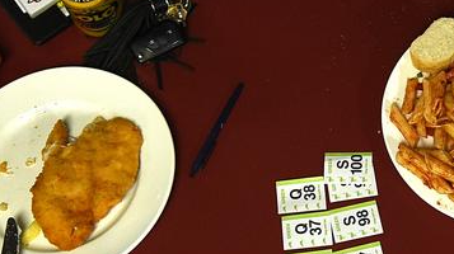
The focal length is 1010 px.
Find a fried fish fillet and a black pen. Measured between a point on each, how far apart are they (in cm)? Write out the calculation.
Fried fish fillet: at (84, 178), depth ≈ 114.7 cm
Black pen: at (215, 132), depth ≈ 118.6 cm
Difference across the image ≈ 15.5 cm
Depth difference = 118.6 − 114.7 = 3.9 cm
Distance = √(difference across the image² + depth difference²) = √(15.5² + 3.9²) = 16.0 cm
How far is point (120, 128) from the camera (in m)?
1.18
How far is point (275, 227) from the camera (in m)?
1.15
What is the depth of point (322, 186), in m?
1.16
